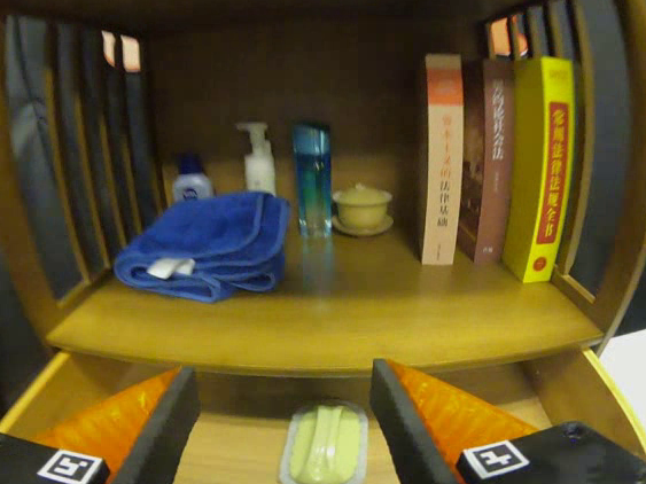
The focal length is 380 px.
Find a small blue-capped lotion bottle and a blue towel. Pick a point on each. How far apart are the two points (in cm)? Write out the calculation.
Small blue-capped lotion bottle: at (309, 134), depth ≈ 55.8 cm
Blue towel: at (223, 232), depth ≈ 46.5 cm
Offset across the image ≈ 20.4 cm
Depth offset = 55.8 - 46.5 = 9.3 cm
Total distance = √(offset across the image² + depth offset²) = √(20.4² + 9.3²) = 22.4 cm
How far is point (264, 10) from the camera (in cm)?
50.0
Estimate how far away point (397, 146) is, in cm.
62.2
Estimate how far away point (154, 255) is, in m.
0.443
